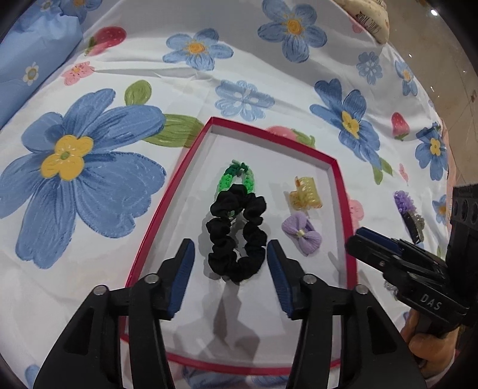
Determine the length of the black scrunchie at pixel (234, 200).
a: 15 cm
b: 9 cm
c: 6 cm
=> b
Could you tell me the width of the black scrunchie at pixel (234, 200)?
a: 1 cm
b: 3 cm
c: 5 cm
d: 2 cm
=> c
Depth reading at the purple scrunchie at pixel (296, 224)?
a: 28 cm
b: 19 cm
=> b
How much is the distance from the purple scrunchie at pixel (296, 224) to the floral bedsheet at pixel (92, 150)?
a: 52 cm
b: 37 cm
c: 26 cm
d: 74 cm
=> c
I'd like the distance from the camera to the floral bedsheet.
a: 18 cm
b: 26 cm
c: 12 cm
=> a
